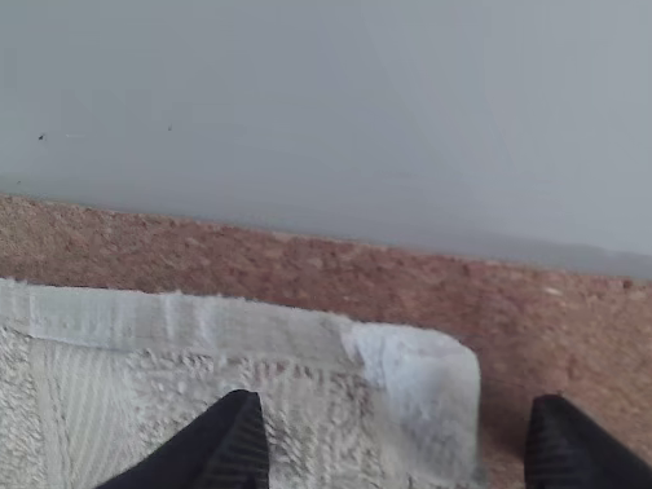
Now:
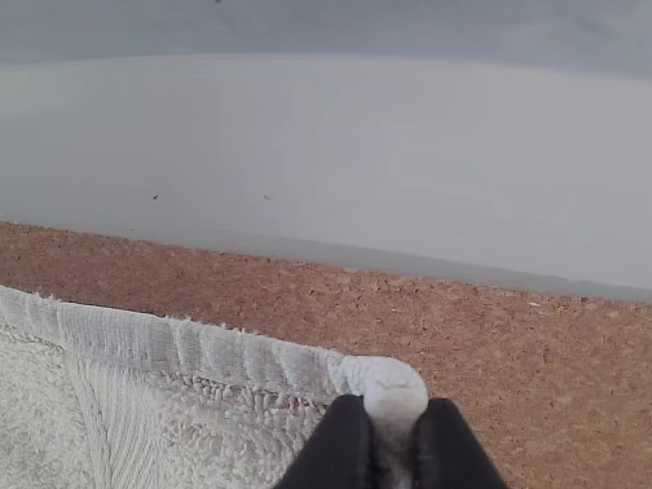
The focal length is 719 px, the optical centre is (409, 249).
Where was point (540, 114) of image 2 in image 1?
[562, 0]
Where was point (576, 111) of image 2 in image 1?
out of view
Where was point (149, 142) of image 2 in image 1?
[34, 68]
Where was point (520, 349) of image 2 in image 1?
[534, 361]
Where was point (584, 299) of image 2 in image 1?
[627, 284]
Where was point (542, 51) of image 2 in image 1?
out of view
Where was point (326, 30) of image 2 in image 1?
out of view
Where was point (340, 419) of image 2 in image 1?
on the gripper
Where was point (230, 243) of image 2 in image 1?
[128, 199]
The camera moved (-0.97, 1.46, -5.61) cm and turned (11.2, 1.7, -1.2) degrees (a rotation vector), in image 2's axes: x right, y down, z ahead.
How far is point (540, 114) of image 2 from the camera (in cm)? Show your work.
Same point in image 1: (562, 0)
Lens distortion: too large to triangulate
Depth ≈ 16.8 cm
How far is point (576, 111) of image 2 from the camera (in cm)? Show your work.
Same point in image 1: out of view, so can't triangulate
Depth ≈ 16.7 cm
